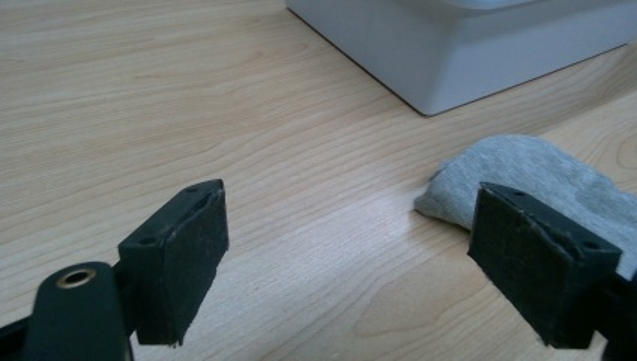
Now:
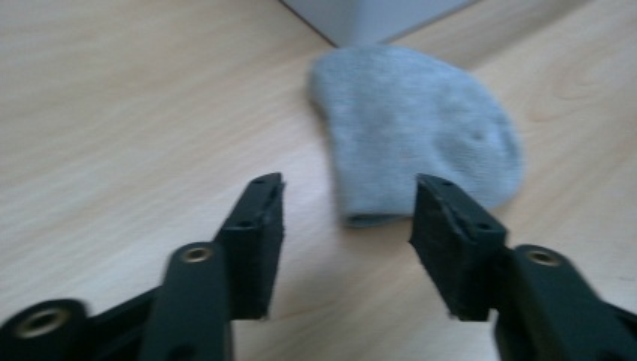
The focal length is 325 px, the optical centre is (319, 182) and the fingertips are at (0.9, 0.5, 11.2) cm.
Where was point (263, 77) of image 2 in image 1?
[351, 127]
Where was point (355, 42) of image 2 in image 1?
[430, 105]
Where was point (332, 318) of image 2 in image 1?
[428, 338]
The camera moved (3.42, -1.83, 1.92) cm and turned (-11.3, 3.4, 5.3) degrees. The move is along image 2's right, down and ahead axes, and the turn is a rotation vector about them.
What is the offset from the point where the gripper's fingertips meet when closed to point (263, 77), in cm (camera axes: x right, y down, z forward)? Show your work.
In image 1: (351, 127)
Lens distortion: small
Without the rotation = (351, 127) rotated by (11.3, -3.4, -5.3) degrees = (324, 56)
Disparity in x = 324 - 263 = 61 px
Pixels from centre = 324 - 319 = 5 px
Depth = (focal length × move right - pixels from centre × move ahead) / disparity = (325 × 3.42 - 5 × 1.92) / 61 = (1111.5 - 9.6) / 61 = 1101.9 / 61 = 18.1 cm
Right of the camera = (x - centre x) × depth / focal length = (263 - 319) × 18.1 / 325 = -3.1 cm
Down from the camera = (y - centre y) × depth / focal length = (77 - 182) × 18.1 / 325 = -5.8 cm
From the fingertips = (right, down, depth) - fingertips = (-3.1, -5.8, 18.1) - (0.9, 0.5, 11.2) = (-4.0, -6.3, 6.9) cm
Is that point where the fingertips would close? no
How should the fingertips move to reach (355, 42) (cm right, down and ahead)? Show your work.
In image 1: (430, 105)
Lens distortion: small
Without the rotation = (430, 105) rotated by (11.3, -3.4, -5.3) degrees = (405, 25)
Disparity in x = 405 - 355 = 50 px
Pixels from centre = 405 - 319 = 86 px
Depth = (focal length × move right - pixels from centre × move ahead) / disparity = (325 × 3.42 - 86 × 1.92) / 50 = (1111.5 - 165.12) / 50 = 946.38 / 50 = 18.9 cm
Right of the camera = (x - centre x) × depth / focal length = (355 - 319) × 18.9 / 325 = 2.1 cm
Down from the camera = (y - centre y) × depth / focal length = (42 - 182) × 18.9 / 325 = -8.1 cm
From the fingertips = (right, down, depth) - fingertips = (2.1, -8.1, 18.9) - (0.9, 0.5, 11.2) = (1.2, -8.6, 7.7) cm
Is that point where the fingertips would close? no
